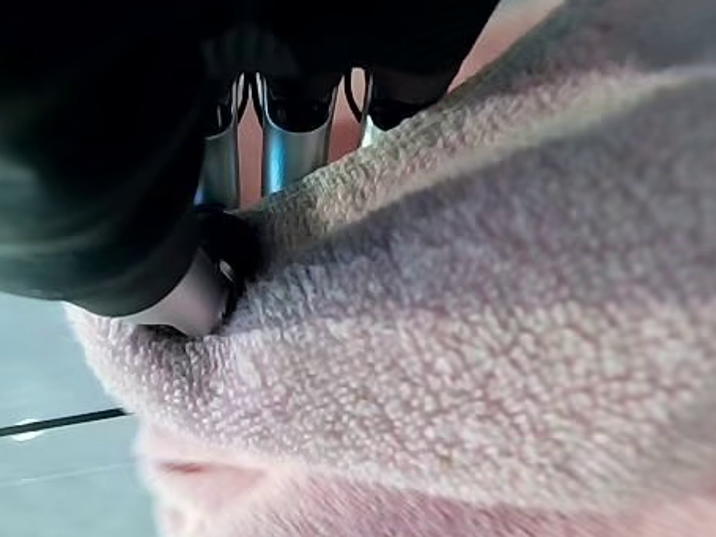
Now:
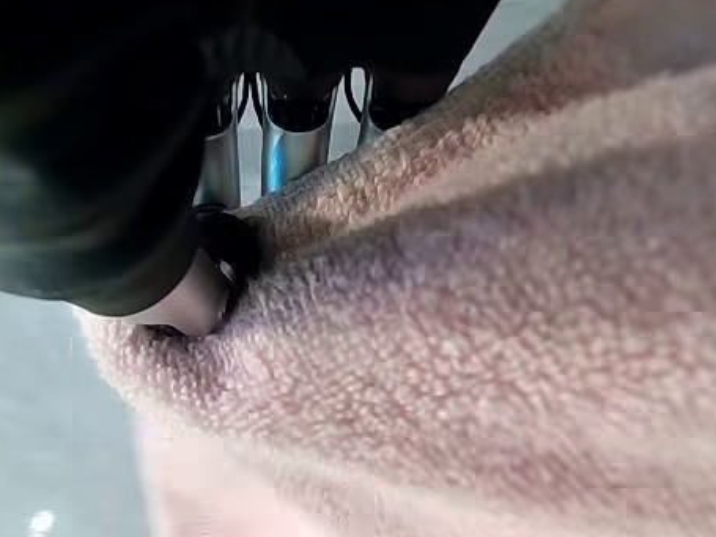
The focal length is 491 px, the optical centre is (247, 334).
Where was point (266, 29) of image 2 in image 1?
on the gripper
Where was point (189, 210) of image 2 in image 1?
on the gripper
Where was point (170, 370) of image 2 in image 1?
moved
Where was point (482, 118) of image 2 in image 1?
moved
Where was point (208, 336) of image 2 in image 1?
moved
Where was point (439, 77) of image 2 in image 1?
on the gripper
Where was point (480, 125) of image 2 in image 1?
moved
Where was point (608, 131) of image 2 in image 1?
moved
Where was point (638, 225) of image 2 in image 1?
moved
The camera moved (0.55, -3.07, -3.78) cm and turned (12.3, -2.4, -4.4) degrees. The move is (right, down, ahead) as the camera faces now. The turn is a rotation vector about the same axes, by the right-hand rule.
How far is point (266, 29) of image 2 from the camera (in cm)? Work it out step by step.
Match in image 1: it moves with the camera, so can't triangulate
Estimated depth ≈ 7.0 cm
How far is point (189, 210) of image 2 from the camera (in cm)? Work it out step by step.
Match in image 1: it moves with the camera, so can't triangulate
Estimated depth ≈ 8.1 cm
